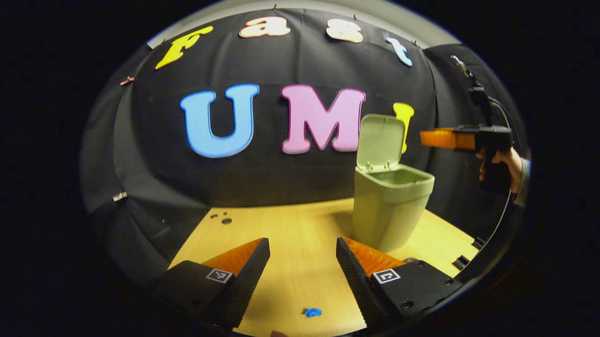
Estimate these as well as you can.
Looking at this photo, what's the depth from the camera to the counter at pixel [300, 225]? About 22.6 in
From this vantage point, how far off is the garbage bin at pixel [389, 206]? About 11.7 in
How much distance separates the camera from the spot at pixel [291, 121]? About 21.7 in
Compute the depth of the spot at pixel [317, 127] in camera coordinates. About 22.6 in
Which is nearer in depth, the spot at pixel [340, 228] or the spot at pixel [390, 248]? The spot at pixel [390, 248]
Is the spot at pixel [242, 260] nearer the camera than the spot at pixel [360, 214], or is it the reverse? The spot at pixel [242, 260]
